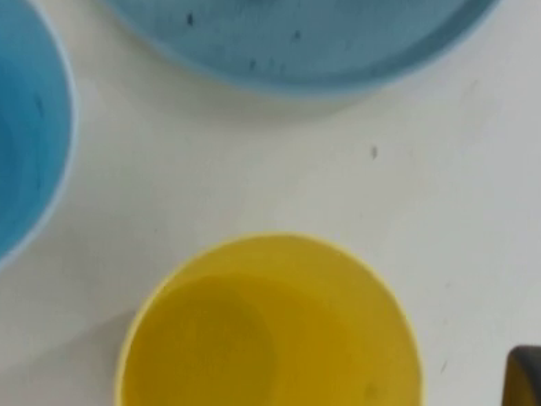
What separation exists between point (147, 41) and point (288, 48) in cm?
5.1

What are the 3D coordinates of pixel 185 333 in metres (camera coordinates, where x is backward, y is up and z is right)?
(-0.284, -0.045, -0.029)

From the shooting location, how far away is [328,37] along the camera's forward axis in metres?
0.304

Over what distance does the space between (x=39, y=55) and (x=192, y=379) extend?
0.415ft

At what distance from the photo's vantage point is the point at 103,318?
283 mm

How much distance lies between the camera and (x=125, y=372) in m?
0.278

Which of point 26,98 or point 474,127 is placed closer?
point 26,98

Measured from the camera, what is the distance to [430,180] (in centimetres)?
31.5

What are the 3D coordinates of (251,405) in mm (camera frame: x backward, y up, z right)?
(-287, -70, -7)

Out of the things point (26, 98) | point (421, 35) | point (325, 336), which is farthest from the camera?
point (421, 35)

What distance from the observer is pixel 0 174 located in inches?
10.49

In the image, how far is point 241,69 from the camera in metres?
0.295

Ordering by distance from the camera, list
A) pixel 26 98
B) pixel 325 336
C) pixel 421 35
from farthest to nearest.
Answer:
1. pixel 421 35
2. pixel 325 336
3. pixel 26 98

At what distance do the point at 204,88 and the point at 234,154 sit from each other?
1.02 inches

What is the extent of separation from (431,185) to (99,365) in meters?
0.138

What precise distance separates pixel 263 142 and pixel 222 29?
0.140 ft

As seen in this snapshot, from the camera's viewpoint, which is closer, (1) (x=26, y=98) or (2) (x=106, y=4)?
(1) (x=26, y=98)

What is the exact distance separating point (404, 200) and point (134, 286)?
10.5cm

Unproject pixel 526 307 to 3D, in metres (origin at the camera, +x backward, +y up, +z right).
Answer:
(-0.321, -0.040, 0.098)

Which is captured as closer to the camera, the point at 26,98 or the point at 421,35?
the point at 26,98

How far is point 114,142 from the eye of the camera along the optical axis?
288mm

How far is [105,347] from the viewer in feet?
0.927

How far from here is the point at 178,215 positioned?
0.291 m
